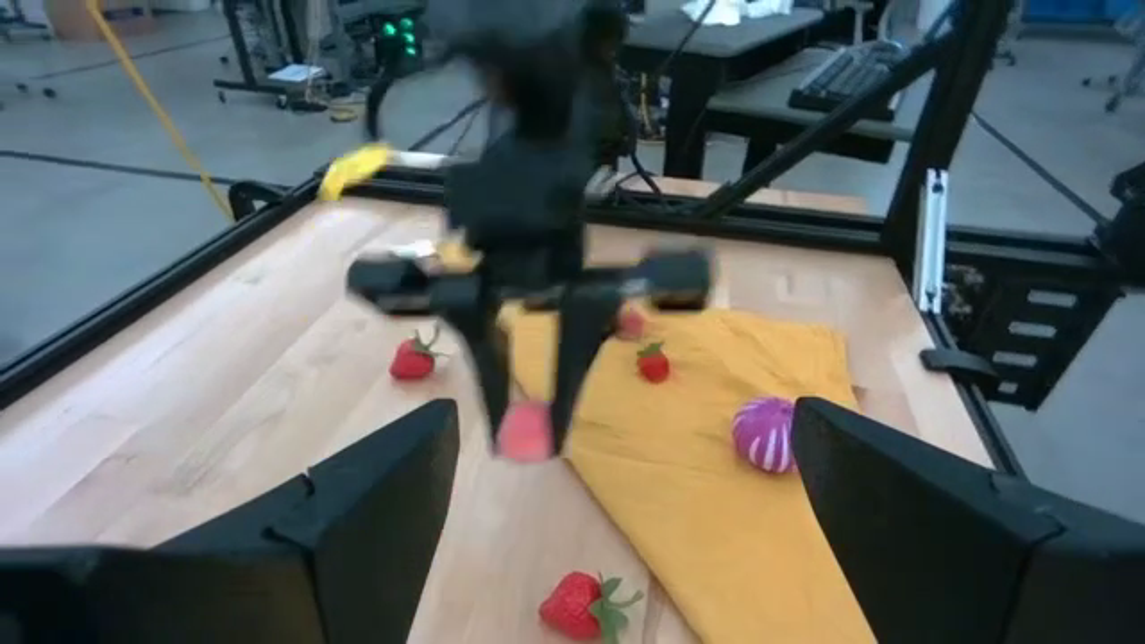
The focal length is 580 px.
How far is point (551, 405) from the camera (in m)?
0.274
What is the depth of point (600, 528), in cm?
35.9
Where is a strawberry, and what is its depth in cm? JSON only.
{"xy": [582, 614], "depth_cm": 29.1}
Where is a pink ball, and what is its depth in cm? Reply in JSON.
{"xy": [761, 426], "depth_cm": 38.4}
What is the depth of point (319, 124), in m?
3.545
